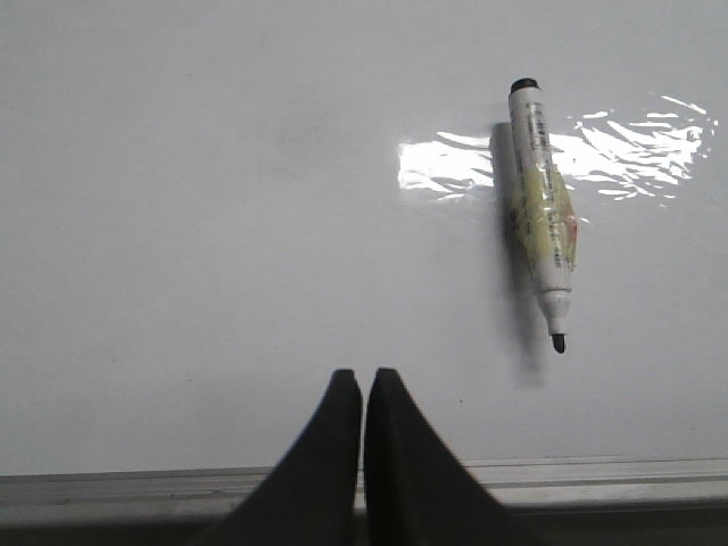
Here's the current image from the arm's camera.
Lateral shift needed to align the end effector with the marker located at (544,218)? I need it in inches. No need to be exact. Answer: 3 inches right
Robot self-check: advance 6.8 inches in gripper direction; still short of the marker located at (544,218)? (yes/no) Answer: no
